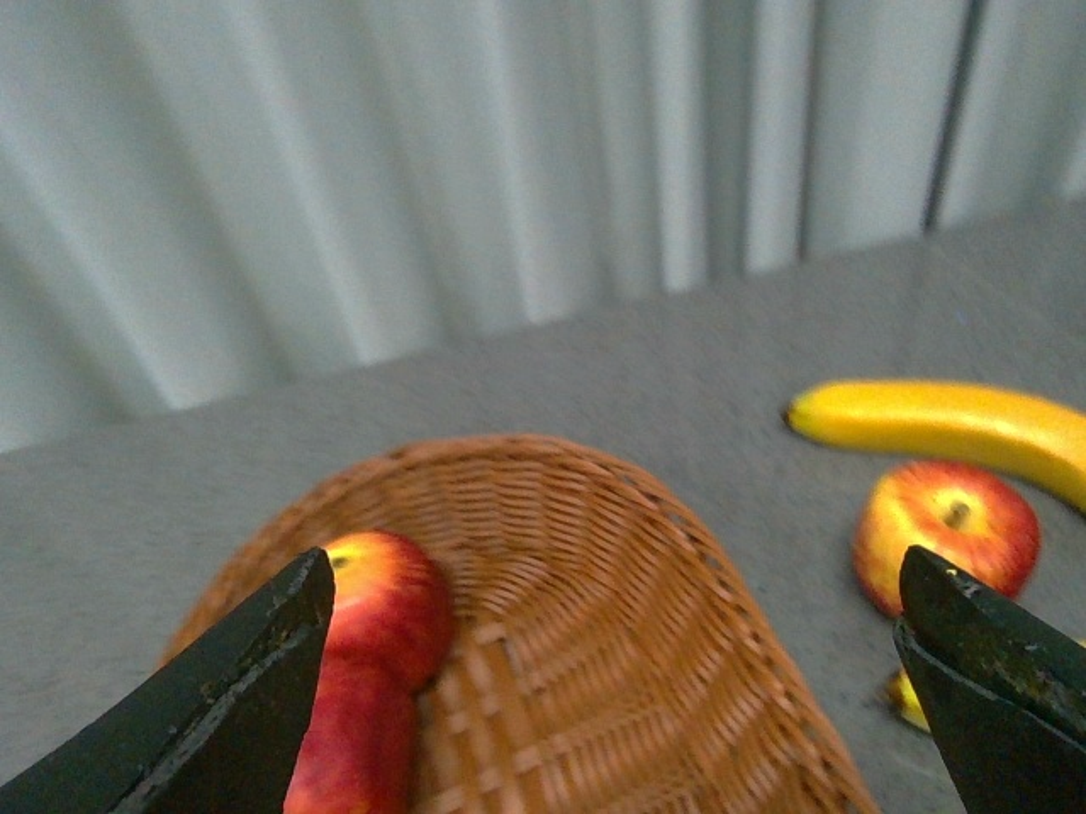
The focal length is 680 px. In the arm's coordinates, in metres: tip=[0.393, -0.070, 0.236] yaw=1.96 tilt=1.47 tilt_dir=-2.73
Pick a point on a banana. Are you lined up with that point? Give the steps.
Banana: at (1027, 436)
Where the gripper would land, going straight down: below the picture
Offset right in the picture ≈ 0.219 m
Offset up in the picture ≈ 0.208 m
Picture right, in the arm's axes = (cos(yaw), sin(yaw)) = (cos(1.96), sin(1.96)) = (-0.379, 0.925)
Picture up, in the arm's axes = (-sin(yaw), cos(yaw)) = (-0.925, -0.379)
Move = offset right · picture right + offset up · picture up = 0.219 · (-0.379, 0.925) + 0.208 · (-0.925, -0.379) = (-0.275, 0.124) m
Target = tip + move = (0.393, -0.070) + (-0.275, 0.124) = (0.118, 0.054) m
Distance to move = √((-0.275)² + 0.124²) = 0.302 m
Lined up (within 0.02 m)? 0.302 ≥ 0.02, so no
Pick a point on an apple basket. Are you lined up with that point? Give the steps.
Apple basket: at (616, 677)
Where the gripper would land, going straight down: below the picture
Offset right in the picture ≈ -0.006 m
Offset up in the picture ≈ 0.105 m
Picture right, in the arm's axes = (cos(yaw), sin(yaw)) = (cos(1.96), sin(1.96)) = (-0.379, 0.925)
Picture up, in the arm's axes = (-sin(yaw), cos(yaw)) = (-0.925, -0.379)
Move = offset right · picture right + offset up · picture up = -0.006 · (-0.379, 0.925) + 0.105 · (-0.925, -0.379) = (-0.095, -0.045) m
Target = tip + move = (0.393, -0.070) + (-0.095, -0.045) = (0.298, -0.115) m
Distance to move = √((-0.095)² + (-0.045)²) = 0.105 m
Lined up (within 0.02 m)? 0.105 ≥ 0.02, so no
